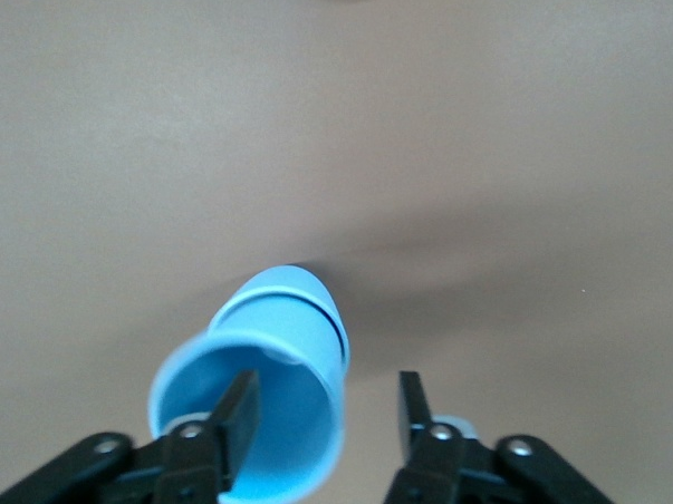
Q1. Estimate the distance from the fingertips to the blue cup. (in cm)
A1. 3.9 cm

